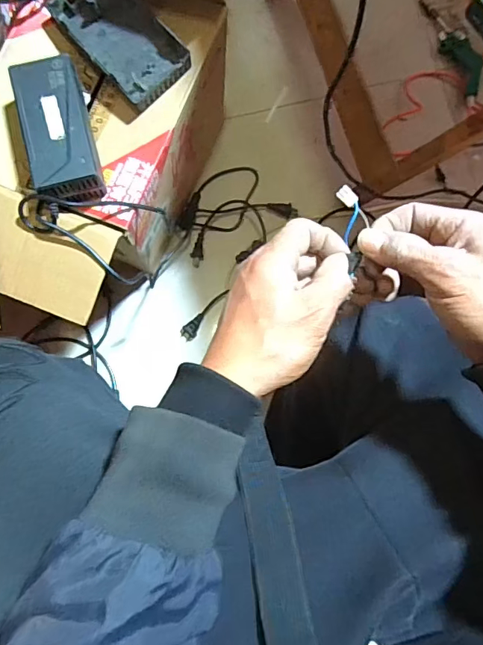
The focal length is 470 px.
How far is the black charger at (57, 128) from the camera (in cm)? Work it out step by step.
Edge pixels: (41, 59), (73, 202)
Actual span ≈ 16.6 cm
Span in the image = √((73 - 41)² + (202 - 59)²) = 147 px
Distance = focal length × actual span / span in the image = 470 × 16.6 / 147 = 53.1 cm
